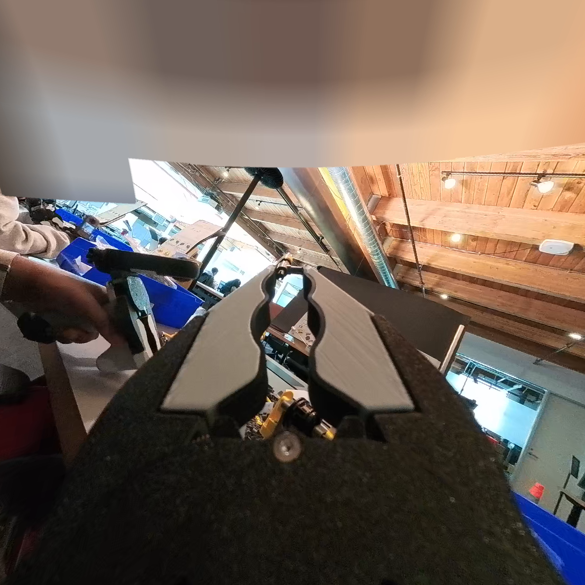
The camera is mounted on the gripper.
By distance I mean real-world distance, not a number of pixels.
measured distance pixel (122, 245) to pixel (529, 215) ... 412.3 cm.
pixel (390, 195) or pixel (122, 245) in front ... Pixel (122, 245).
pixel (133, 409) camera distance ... 6.3 cm.
